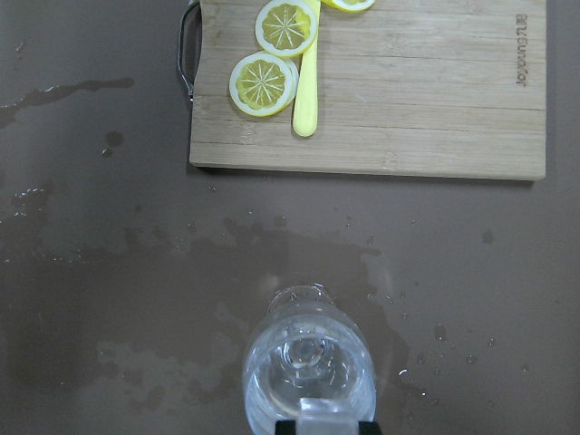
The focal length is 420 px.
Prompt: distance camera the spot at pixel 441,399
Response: approximately 38.8cm

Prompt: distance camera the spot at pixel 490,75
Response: approximately 39.0cm

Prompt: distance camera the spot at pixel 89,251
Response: approximately 40.2cm

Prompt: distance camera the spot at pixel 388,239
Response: approximately 39.8cm

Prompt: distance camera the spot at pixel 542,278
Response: approximately 39.3cm

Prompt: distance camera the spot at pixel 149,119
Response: approximately 40.9cm

